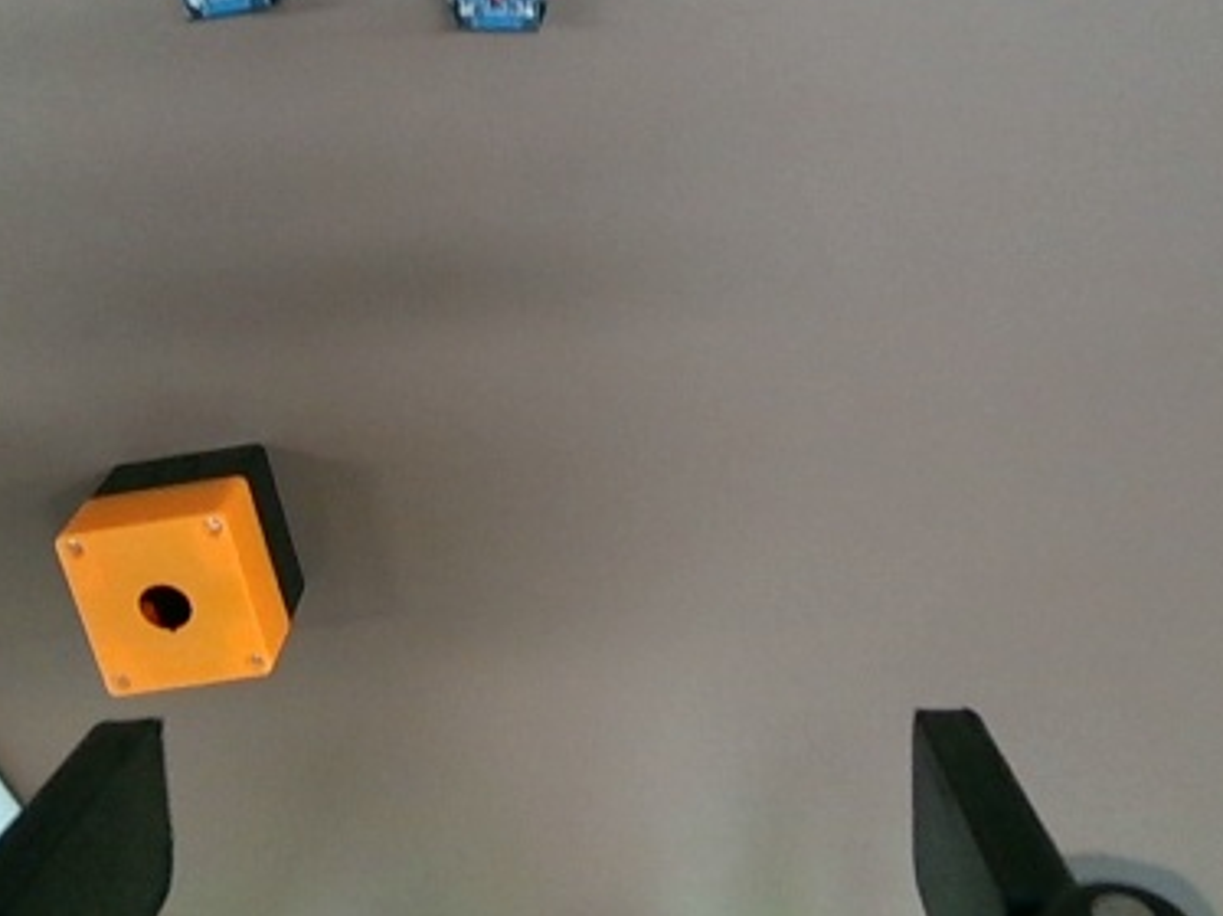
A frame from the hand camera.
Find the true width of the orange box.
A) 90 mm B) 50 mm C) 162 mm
A)
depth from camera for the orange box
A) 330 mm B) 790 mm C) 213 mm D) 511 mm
D)
